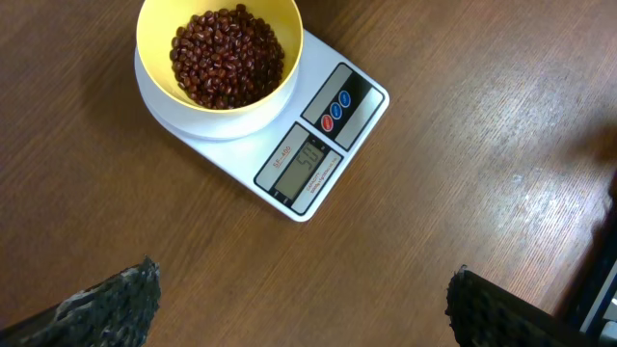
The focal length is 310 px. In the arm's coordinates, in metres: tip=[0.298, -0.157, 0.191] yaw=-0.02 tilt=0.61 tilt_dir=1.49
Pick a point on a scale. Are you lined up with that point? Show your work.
Scale: at (285, 152)
Spot straight below the gripper: (299, 241)
Error right in the picture ≈ -0.014 m
Error up in the picture ≈ 0.080 m
Picture right, in the arm's axes = (cos(yaw), sin(yaw)) = (cos(-0.02), sin(-0.02)) = (1.000, -0.020)
Picture up, in the arm's axes = (-sin(yaw), cos(yaw)) = (0.020, 1.000)
Move = error right * picture right + error up * picture up = -0.014 * (1.000, -0.020) + 0.080 * (0.020, 1.000) = (-0.012, 0.080) m
Goal = tip + move = (0.298, -0.157) + (-0.012, 0.080) = (0.286, -0.077) m
Length of the move = sqrt((-0.012)^2 + 0.080^2) = 0.081 m
Lined up (within 0.02 m)? 0.081 >= 0.02, so no
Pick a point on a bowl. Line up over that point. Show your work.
Bowl: at (166, 14)
Spot straight below the gripper: (299, 241)
Error right in the picture ≈ -0.107 m
Error up in the picture ≈ 0.177 m
Picture right, in the arm's axes = (cos(yaw), sin(yaw)) = (cos(-0.02), sin(-0.02)) = (1.000, -0.020)
Picture up, in the arm's axes = (-sin(yaw), cos(yaw)) = (0.020, 1.000)
Move = error right * picture right + error up * picture up = -0.107 * (1.000, -0.020) + 0.177 * (0.020, 1.000) = (-0.103, 0.179) m
Goal = tip + move = (0.298, -0.157) + (-0.103, 0.179) = (0.195, 0.022) m
Length of the move = sqrt((-0.103)^2 + 0.179^2) = 0.207 m
Lined up before the move (within 0.02 m)? 0.207 >= 0.02, so no
